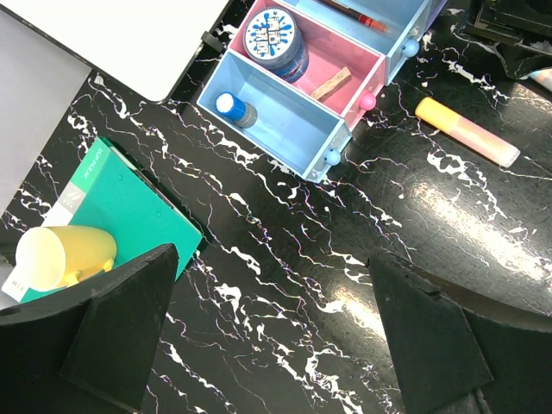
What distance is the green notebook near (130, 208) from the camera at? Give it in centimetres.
The camera is 49.3 centimetres from the green notebook near (130, 208).
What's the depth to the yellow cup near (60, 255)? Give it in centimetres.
It's 42.9 centimetres away.
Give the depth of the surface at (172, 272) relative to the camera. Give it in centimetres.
About 14.7 centimetres from the camera.
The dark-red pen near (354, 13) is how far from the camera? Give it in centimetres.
Looks like 41.3 centimetres.
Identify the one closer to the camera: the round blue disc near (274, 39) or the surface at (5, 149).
Going with the round blue disc near (274, 39).
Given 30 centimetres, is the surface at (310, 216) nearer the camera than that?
No.
